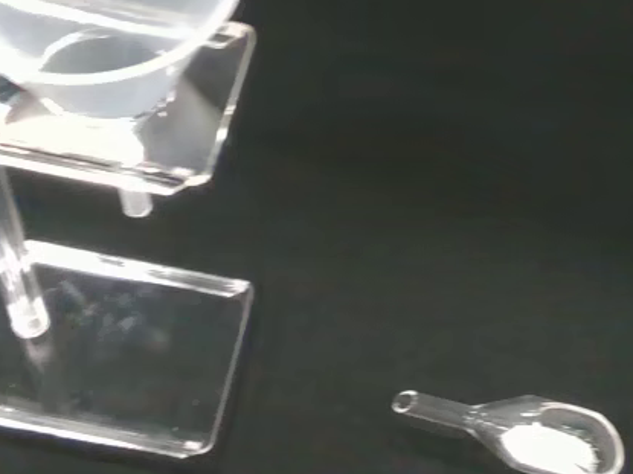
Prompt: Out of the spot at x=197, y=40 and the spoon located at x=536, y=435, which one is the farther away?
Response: spoon located at x=536, y=435

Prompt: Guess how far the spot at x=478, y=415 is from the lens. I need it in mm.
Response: 440

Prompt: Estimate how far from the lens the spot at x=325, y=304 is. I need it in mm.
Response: 485

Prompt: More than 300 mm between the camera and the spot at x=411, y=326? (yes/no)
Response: Yes.

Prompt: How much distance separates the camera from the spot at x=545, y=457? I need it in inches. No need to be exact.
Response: 17

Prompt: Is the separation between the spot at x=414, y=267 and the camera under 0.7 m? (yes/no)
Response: Yes.

